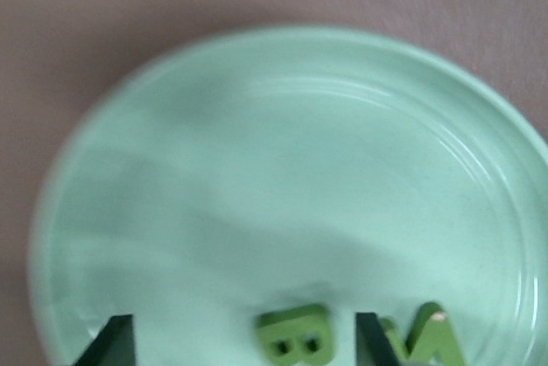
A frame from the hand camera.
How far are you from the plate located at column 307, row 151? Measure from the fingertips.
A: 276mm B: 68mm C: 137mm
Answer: B
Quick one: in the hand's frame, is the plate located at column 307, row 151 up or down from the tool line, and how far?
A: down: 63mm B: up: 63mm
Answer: B
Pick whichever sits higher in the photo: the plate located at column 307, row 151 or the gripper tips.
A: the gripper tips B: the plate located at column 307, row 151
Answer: B
